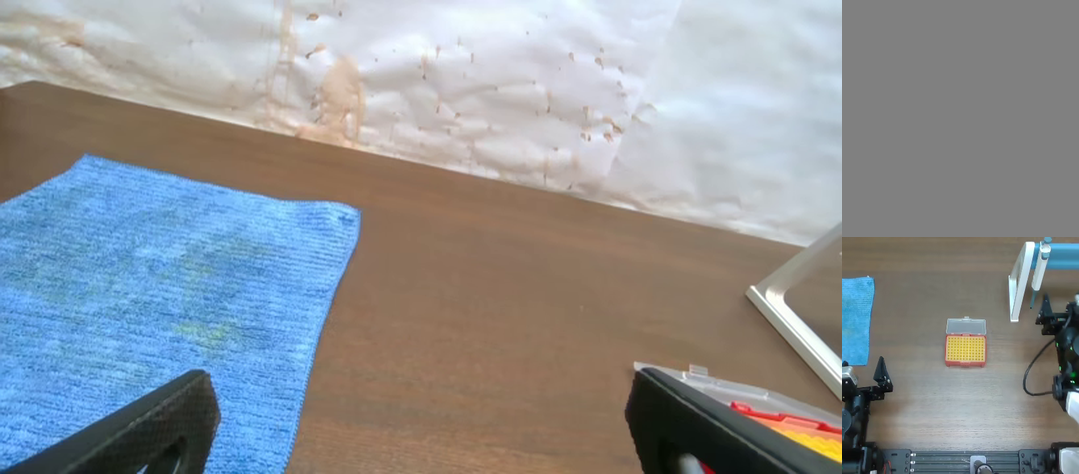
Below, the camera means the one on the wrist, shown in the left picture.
I need the offset from my fingertips to the tip box at column 777, row 409 along my own left/right, up/down and forward/back axes.
Answer: Estimate: 11.0 in to the right, 7.8 in down and 7.5 in forward.
Say how far the tool tip is from the cloth at column 146, row 303.
Answer: I estimate 11.0 in.
